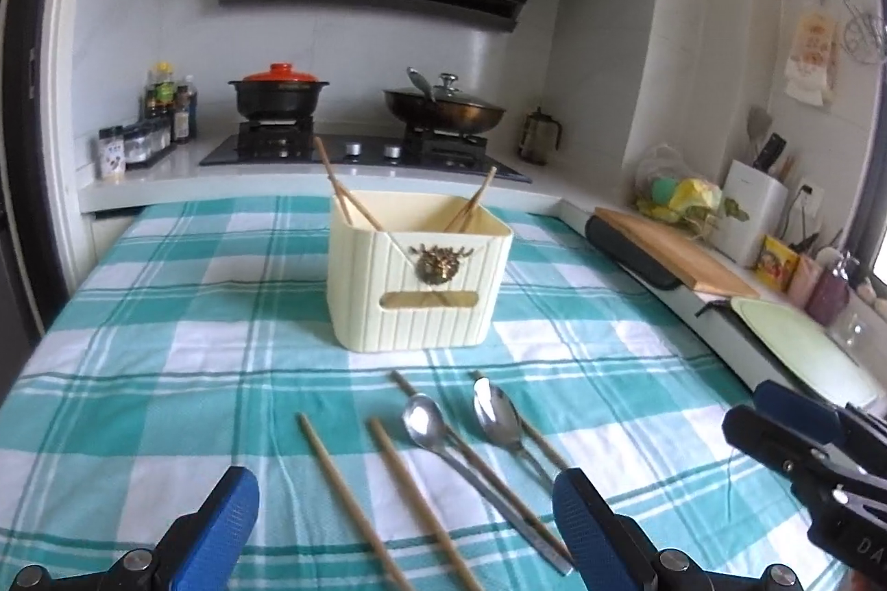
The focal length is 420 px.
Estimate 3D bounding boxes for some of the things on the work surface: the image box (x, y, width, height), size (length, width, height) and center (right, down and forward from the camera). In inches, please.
metal spoon: [402, 394, 171, 182], [6.8, 1.2, 0.9], [1.4, 5.1, 11.0] in

